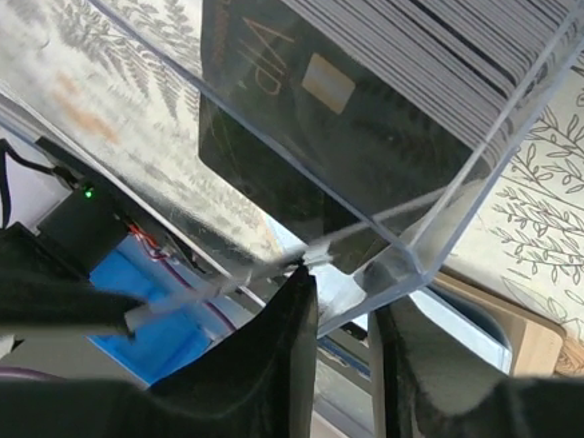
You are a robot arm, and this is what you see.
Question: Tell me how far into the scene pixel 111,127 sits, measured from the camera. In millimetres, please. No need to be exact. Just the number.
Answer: 385

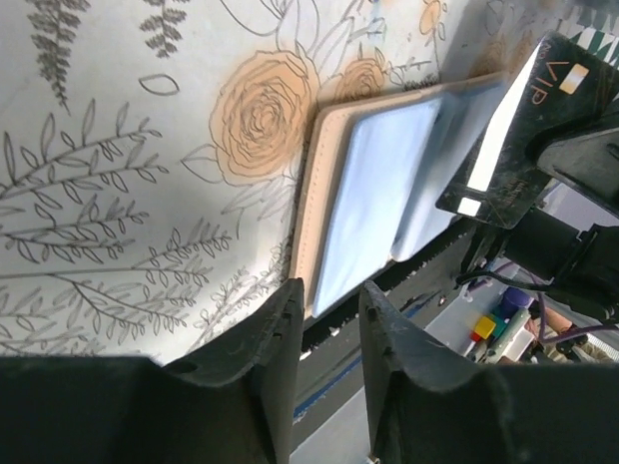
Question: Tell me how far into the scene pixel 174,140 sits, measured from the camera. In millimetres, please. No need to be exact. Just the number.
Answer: 107

